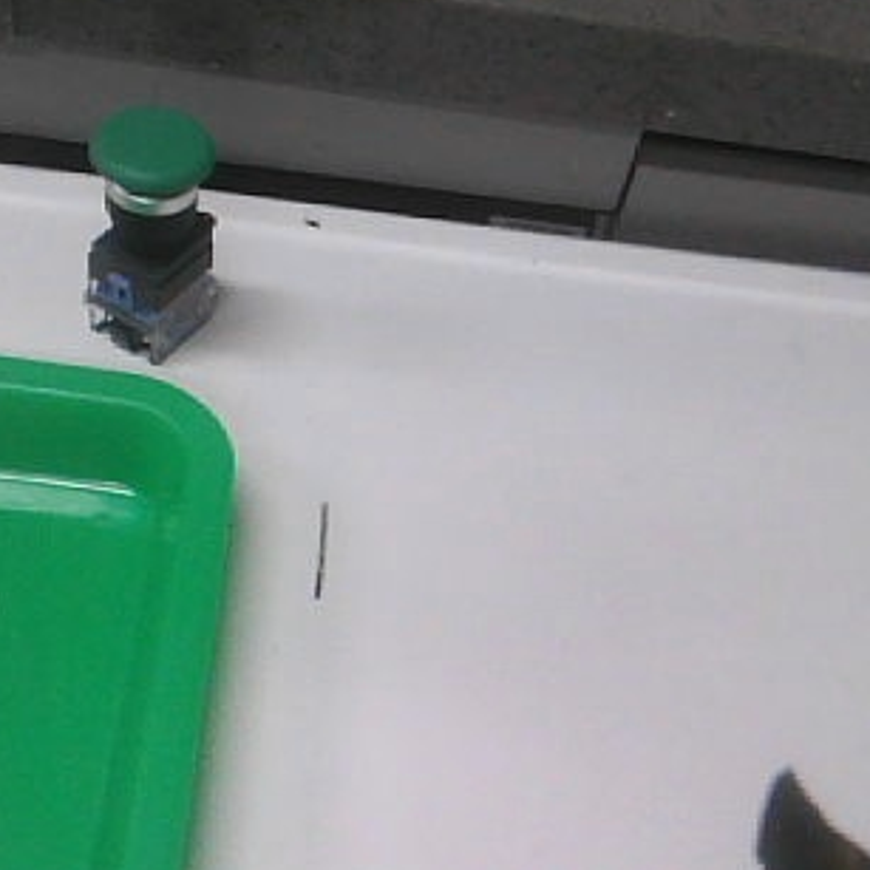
Question: Does the green button near [154, 151] have a width larger than 76mm?
Answer: no

Question: The green button near [154, 151] — depth in millimeters? No need to be exact.
Answer: Roughly 426mm.

